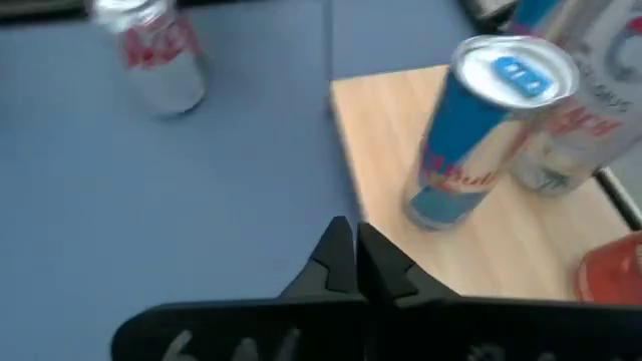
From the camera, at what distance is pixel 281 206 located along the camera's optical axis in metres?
0.311

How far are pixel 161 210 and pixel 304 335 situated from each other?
0.314 metres

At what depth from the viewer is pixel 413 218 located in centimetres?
24.5

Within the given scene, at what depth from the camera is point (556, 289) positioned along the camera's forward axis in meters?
0.228

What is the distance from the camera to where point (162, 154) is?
0.342 m

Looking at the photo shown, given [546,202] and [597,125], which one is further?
[546,202]

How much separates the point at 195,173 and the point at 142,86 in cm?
10.0

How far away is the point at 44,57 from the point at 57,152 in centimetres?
17.4

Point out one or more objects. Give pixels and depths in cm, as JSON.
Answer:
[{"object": "red can", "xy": [613, 270], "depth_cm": 19.6}]

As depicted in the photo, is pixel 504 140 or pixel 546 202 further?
pixel 546 202

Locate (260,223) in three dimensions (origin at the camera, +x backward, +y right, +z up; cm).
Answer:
(-30.2, -6.0, -3.8)

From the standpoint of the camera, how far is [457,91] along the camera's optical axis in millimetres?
147

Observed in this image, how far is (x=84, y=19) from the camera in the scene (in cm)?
46.2

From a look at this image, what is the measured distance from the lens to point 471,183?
183 millimetres

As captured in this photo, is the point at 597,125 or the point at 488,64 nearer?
the point at 488,64

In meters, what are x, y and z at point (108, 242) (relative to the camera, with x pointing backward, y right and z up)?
(-0.294, -0.197, -0.055)

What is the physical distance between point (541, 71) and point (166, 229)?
0.304m

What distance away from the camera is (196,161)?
0.337 meters
